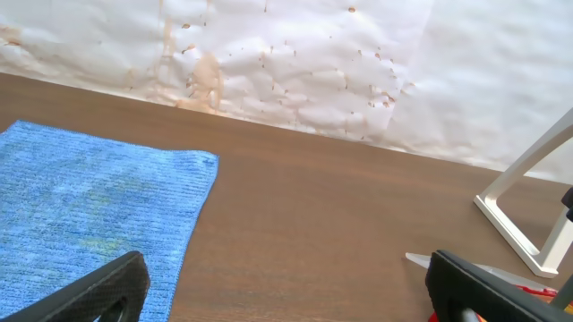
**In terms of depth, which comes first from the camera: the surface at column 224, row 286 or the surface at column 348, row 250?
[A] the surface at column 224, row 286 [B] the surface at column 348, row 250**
A

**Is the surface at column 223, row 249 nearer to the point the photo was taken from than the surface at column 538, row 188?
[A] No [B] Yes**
B

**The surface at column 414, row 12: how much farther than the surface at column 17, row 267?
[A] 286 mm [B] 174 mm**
A

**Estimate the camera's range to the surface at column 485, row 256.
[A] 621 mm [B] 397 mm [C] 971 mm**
B

